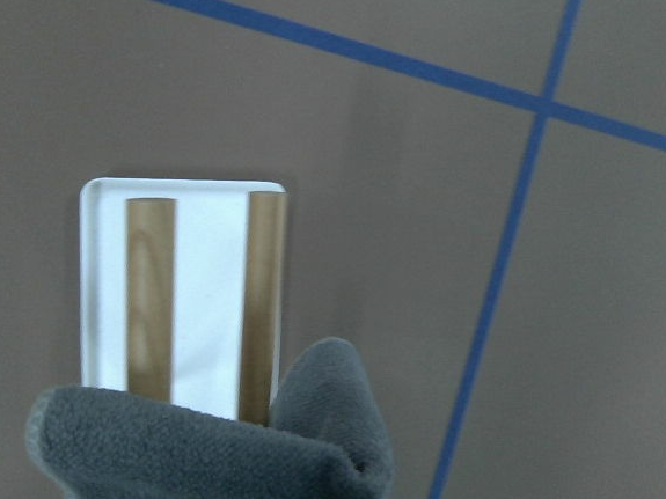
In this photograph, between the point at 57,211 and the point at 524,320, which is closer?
the point at 57,211

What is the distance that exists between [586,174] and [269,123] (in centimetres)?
22.9

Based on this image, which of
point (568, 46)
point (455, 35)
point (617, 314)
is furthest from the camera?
point (617, 314)

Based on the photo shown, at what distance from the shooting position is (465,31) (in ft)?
1.111

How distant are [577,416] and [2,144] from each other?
1.427ft

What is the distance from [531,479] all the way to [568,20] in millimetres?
339

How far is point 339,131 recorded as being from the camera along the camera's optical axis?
325mm

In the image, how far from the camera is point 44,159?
0.279 meters

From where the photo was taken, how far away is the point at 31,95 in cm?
27.2

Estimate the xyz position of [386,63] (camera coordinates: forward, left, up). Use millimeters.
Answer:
(326, -32, 113)

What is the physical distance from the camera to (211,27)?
294 mm

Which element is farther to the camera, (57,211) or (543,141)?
(543,141)

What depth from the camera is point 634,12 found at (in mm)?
375

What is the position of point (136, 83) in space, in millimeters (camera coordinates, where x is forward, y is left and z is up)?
(287, 106, 89)

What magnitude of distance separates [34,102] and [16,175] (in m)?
0.039

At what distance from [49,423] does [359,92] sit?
247 millimetres

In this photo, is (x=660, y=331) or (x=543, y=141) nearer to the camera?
(x=543, y=141)

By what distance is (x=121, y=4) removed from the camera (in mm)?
279

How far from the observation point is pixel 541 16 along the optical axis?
13.90 inches

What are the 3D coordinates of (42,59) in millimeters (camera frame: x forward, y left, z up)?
(271, 149, 98)

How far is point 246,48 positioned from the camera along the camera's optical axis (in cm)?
30.1

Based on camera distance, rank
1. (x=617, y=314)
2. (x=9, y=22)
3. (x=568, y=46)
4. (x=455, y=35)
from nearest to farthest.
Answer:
(x=9, y=22)
(x=455, y=35)
(x=568, y=46)
(x=617, y=314)

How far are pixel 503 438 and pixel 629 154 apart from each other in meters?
0.228
